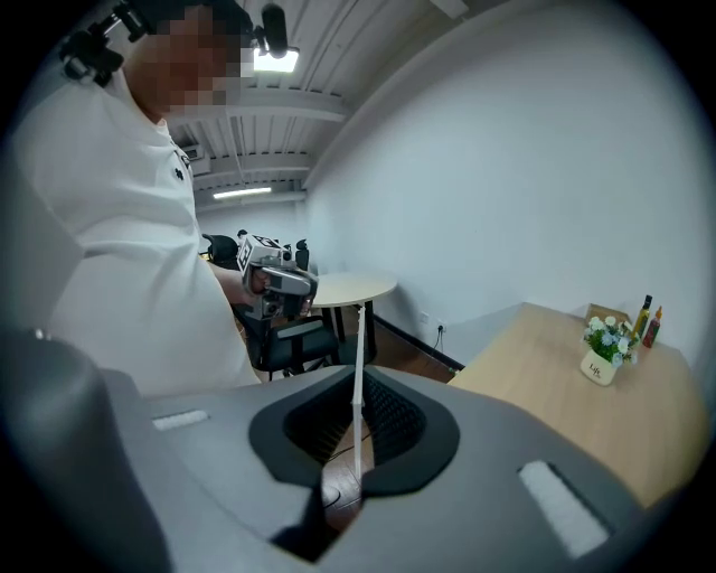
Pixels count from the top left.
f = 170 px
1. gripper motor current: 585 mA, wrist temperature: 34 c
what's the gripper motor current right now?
585 mA
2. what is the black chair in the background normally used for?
sitting on
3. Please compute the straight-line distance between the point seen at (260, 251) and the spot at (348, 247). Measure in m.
2.33 m
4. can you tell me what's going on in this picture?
a person in a white top stands in a white-walled room holding a handheld device, with a wooden table on the right holding a pot of flowers and two bottles.
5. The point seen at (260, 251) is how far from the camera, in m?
0.28 m
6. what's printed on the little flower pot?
dark lettering that says "life"
